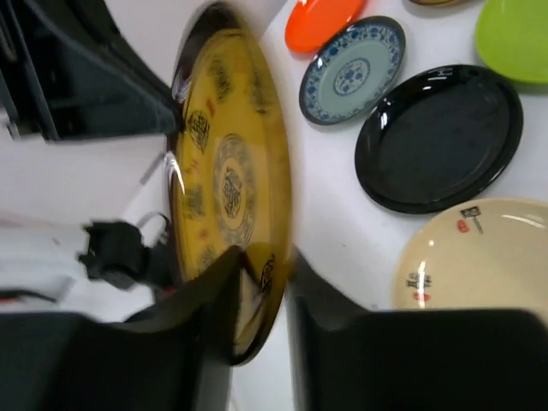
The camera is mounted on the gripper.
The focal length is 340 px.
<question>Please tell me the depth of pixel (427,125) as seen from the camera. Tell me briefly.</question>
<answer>Somewhere near 328 millimeters.</answer>
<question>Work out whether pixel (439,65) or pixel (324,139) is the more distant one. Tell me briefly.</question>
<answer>Pixel (324,139).</answer>
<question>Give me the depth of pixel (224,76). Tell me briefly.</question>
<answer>About 152 millimeters from the camera.</answer>
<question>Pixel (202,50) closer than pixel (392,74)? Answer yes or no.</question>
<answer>yes</answer>
